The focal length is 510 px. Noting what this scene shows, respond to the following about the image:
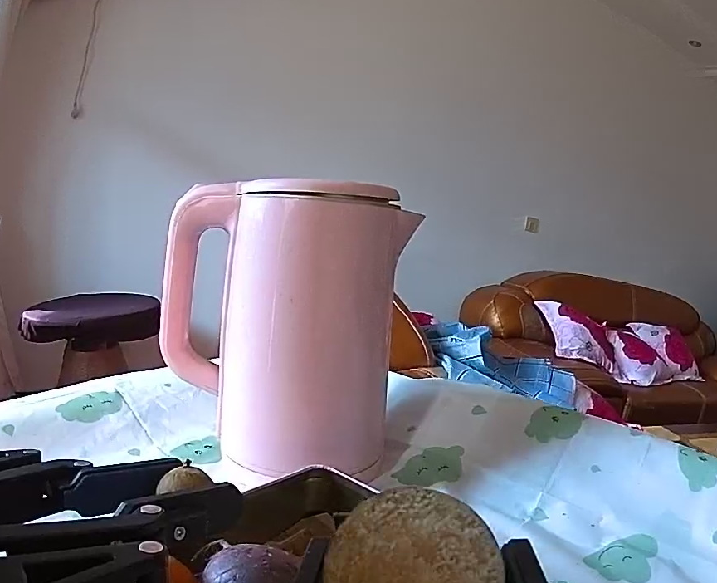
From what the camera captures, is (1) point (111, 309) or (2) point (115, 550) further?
(1) point (111, 309)

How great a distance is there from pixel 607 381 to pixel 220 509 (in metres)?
2.252

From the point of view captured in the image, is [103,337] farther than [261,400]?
Yes

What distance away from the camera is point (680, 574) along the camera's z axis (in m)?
0.261

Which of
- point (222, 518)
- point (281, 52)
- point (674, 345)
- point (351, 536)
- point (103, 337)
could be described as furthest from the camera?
point (674, 345)

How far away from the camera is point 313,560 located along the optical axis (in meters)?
0.097

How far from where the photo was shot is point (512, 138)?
2819 millimetres

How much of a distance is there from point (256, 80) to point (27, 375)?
1769 mm

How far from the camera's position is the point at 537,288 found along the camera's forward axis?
8.911 feet

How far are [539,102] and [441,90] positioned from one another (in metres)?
0.657

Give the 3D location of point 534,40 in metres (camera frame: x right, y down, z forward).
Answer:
(0.999, -1.626, 2.774)

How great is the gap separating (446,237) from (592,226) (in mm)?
1059

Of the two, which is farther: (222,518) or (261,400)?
(261,400)

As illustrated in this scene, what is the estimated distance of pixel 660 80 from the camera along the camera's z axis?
3.097m

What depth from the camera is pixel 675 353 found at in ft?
8.518

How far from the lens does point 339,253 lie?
0.348 m

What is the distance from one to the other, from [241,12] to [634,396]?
8.834ft

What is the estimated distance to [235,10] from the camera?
226.8 cm

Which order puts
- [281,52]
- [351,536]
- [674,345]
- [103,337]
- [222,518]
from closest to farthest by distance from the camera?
[351,536] < [222,518] < [103,337] < [281,52] < [674,345]

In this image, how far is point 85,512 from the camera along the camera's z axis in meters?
0.161

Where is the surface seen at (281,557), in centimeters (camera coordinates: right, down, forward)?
(-3.9, 12.2, 21.4)

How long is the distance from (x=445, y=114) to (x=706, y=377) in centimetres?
228.1

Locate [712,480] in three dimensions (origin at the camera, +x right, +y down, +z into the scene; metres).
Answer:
(0.277, 0.133, 0.308)
